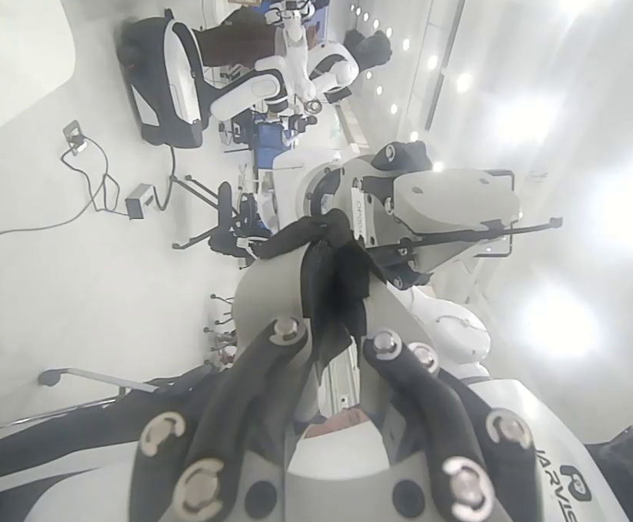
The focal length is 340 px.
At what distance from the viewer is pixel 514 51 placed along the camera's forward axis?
15.824ft

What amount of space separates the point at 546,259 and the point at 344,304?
5642 mm

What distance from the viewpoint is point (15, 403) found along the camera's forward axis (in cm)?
132.9

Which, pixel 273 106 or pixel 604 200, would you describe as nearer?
pixel 273 106

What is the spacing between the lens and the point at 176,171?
293.4 centimetres

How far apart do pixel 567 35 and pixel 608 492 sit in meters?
5.818

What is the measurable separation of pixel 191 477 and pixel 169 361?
3.105 metres

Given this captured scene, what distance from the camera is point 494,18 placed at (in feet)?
16.612

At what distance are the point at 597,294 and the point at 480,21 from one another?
14.960ft

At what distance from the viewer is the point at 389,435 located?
0.084 meters

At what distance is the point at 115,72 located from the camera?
1.961 metres

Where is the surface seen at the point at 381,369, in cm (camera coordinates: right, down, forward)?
(1.7, 2.7, 8.6)

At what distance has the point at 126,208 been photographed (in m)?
2.114

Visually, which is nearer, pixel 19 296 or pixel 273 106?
pixel 19 296

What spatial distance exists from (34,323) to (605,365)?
5510 mm

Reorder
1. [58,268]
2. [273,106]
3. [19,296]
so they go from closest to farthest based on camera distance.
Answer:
[19,296], [58,268], [273,106]

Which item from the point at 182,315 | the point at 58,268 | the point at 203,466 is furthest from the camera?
the point at 182,315

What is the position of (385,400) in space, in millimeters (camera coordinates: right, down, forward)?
(18, 35, 85)

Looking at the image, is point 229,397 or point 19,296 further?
point 19,296

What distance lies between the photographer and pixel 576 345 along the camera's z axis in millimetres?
4367

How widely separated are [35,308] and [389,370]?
1.727 meters

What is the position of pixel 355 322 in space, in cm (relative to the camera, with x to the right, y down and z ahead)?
(1.3, 2.0, 11.1)

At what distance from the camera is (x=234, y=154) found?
456.2 cm
